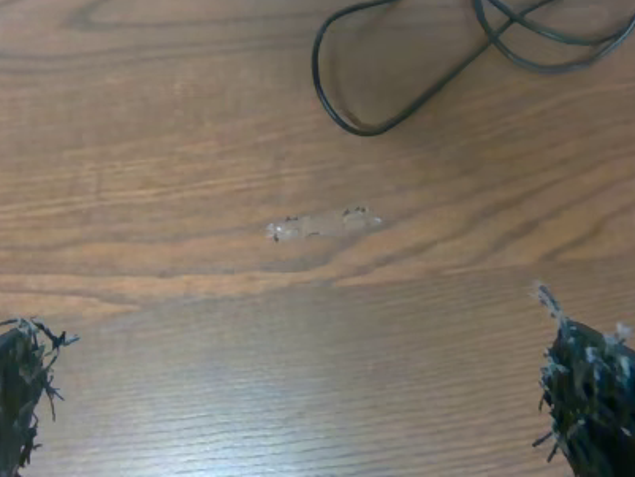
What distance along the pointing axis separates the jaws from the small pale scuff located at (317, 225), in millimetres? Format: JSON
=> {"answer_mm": 258}
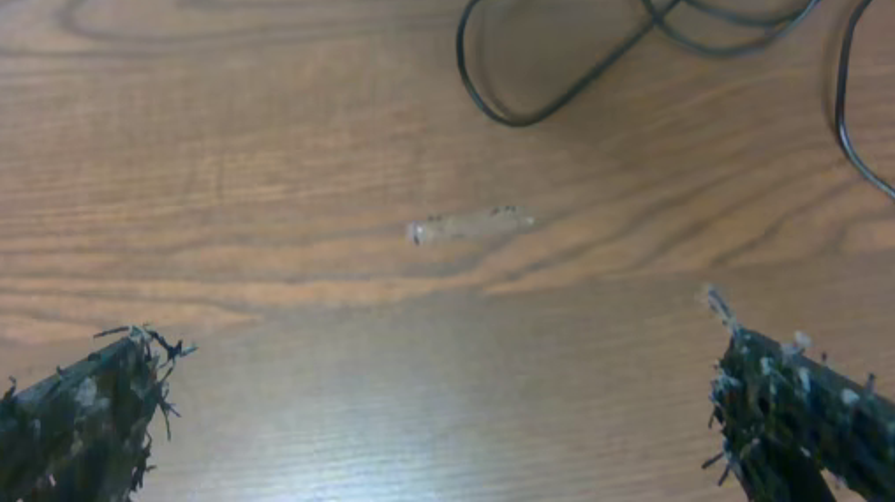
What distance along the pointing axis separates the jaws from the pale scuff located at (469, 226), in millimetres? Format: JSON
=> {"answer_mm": 257}
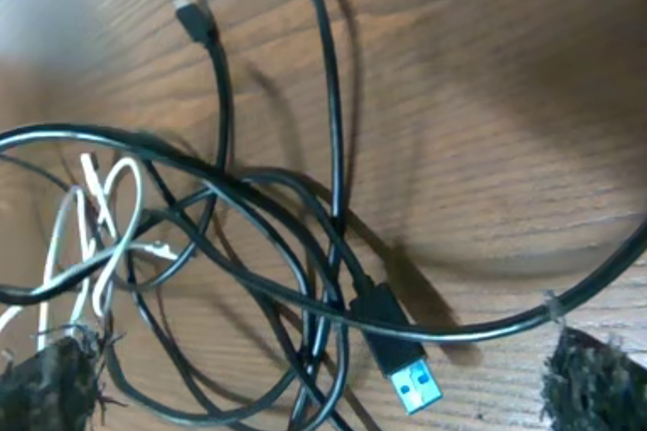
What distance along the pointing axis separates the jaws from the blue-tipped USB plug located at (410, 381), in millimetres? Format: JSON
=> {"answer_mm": 64}
